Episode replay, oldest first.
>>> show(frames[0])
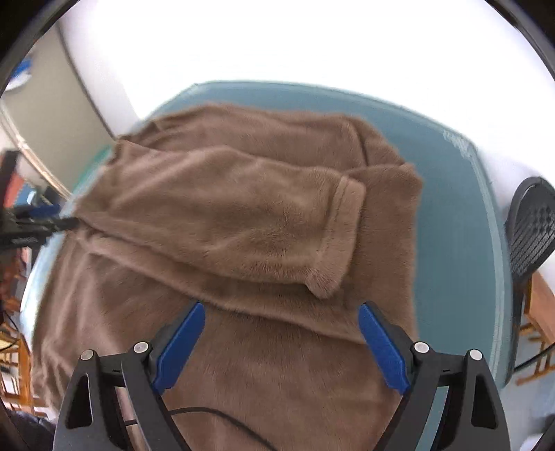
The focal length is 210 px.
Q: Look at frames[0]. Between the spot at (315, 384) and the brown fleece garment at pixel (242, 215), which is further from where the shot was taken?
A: the brown fleece garment at pixel (242, 215)
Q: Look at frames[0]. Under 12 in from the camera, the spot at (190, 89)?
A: no
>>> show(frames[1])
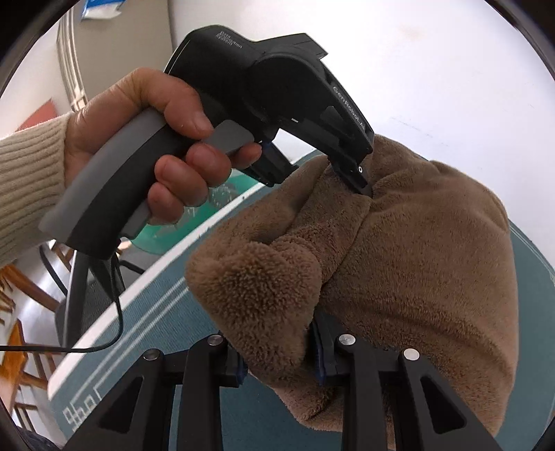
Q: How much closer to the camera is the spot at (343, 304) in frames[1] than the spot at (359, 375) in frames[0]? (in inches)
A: 1.2 in
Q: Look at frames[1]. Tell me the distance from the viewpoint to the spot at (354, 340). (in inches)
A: 2.8 in
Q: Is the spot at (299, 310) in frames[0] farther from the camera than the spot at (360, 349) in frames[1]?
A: yes
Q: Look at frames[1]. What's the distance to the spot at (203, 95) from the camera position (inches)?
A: 3.6 in
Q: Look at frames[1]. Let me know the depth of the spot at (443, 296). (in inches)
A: 3.5 in
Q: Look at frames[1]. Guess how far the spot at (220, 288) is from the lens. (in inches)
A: 2.7 in
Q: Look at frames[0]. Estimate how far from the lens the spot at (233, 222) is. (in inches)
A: 7.4 in
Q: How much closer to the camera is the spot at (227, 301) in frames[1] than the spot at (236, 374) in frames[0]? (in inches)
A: 3.3 in
